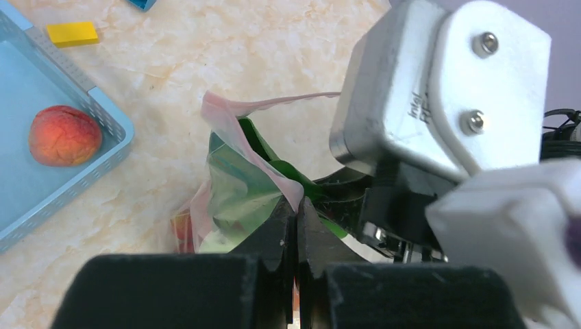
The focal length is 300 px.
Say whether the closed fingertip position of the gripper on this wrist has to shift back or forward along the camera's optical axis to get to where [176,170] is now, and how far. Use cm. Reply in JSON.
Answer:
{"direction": "forward", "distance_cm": 25.0}

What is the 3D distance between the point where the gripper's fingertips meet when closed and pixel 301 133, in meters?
0.35

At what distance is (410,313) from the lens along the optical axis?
3.0cm

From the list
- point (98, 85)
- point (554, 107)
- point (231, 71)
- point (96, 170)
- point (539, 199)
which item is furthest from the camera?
point (554, 107)

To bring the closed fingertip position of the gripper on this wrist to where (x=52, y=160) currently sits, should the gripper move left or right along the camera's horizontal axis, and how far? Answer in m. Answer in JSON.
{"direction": "left", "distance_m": 0.254}

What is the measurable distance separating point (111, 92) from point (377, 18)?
0.55 m

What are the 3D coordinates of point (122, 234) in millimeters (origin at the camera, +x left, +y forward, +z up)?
(210, 356, -84)

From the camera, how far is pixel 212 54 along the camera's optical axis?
46.0 cm

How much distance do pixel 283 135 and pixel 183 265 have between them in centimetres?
45.2

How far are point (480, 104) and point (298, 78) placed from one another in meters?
0.47

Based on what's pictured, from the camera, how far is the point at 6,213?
0.31 meters

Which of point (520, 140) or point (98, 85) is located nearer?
point (520, 140)

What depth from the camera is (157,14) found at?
1.432 feet

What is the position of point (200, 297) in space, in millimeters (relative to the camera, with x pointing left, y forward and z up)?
(10, 31, -14)

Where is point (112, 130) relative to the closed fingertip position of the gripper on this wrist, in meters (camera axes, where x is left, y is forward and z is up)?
(0.211, 0.190, 0.059)

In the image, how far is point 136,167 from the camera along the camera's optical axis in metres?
0.38

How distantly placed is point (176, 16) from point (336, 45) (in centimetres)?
29.0

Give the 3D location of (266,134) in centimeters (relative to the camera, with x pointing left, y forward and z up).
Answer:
(4.6, 46.7, 4.7)

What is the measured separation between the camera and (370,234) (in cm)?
10.6

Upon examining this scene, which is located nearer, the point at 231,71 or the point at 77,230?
the point at 77,230

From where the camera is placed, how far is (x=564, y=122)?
391 mm

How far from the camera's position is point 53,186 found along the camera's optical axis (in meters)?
0.33

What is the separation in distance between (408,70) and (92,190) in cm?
39.3

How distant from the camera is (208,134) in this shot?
0.43 meters

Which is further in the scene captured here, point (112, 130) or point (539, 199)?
point (112, 130)

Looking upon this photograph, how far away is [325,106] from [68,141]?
0.38m

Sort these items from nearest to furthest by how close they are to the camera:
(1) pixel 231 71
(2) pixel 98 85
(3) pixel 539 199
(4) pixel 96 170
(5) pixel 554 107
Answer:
(3) pixel 539 199 → (4) pixel 96 170 → (2) pixel 98 85 → (1) pixel 231 71 → (5) pixel 554 107
